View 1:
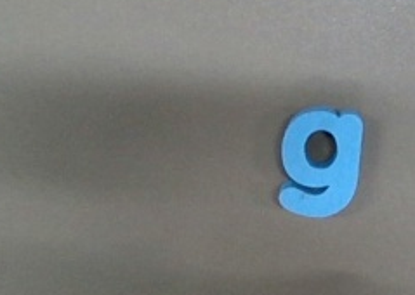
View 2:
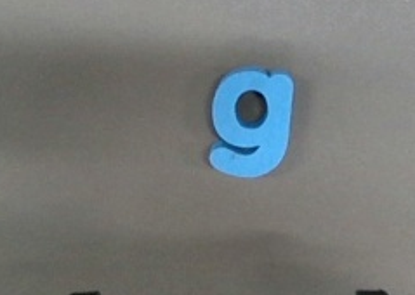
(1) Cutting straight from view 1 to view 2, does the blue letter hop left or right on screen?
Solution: left
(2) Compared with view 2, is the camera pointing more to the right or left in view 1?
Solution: left
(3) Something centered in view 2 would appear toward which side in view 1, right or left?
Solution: right
